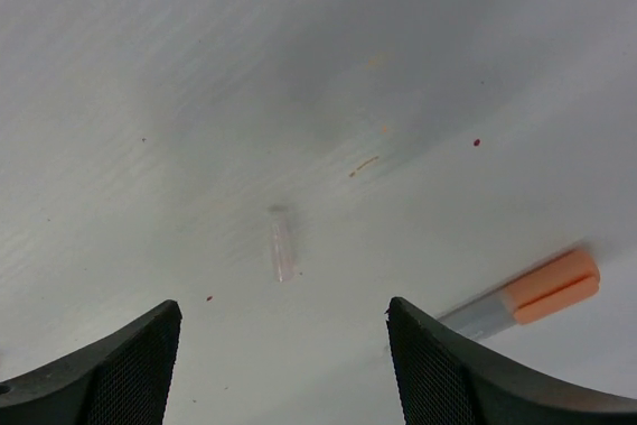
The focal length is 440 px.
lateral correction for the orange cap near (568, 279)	Right
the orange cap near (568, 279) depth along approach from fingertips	4.4 cm
